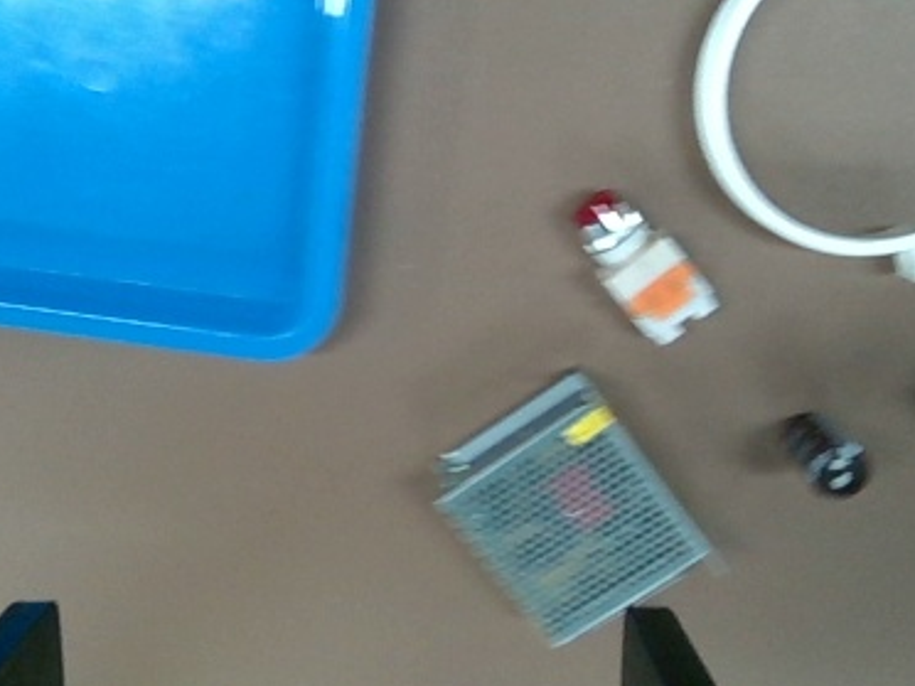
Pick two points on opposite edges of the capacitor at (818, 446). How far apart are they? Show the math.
Physical span ≈ 5.3 cm
Endpoints: (790, 418), (859, 488)
Apparent span = sqrt((859 - 790)^2 + (488 - 418)^2) = 98 px
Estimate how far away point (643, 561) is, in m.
0.503
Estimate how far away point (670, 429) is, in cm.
52.3
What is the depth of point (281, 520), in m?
0.548
